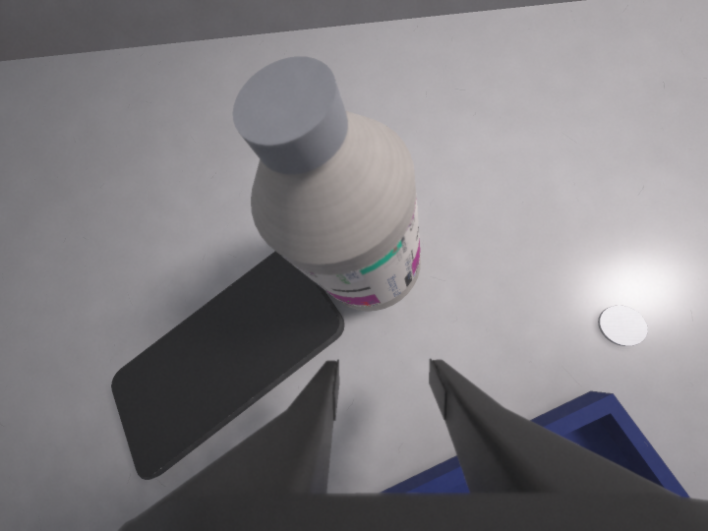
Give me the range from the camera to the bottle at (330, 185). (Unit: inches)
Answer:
3.8
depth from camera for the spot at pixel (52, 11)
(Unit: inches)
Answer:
16.4
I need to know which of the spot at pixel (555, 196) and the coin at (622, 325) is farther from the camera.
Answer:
spot at pixel (555, 196)
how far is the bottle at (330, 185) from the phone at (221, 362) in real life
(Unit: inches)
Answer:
6.2
